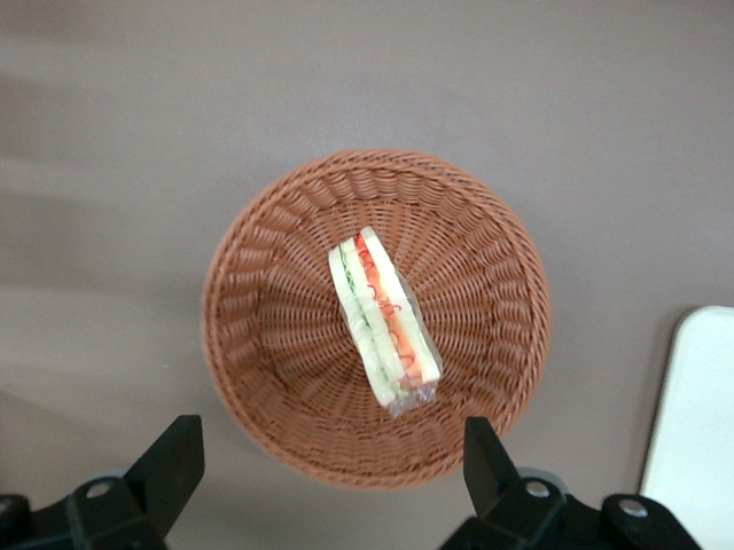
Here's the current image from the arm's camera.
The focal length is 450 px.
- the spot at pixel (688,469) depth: 17.7 in
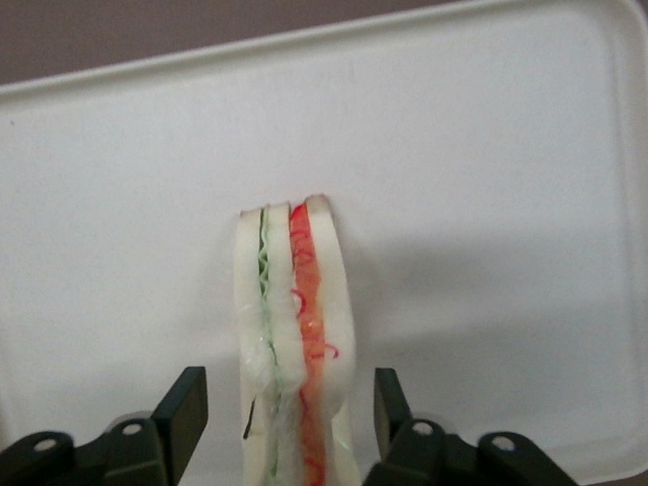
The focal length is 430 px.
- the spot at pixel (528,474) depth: 3.6 in
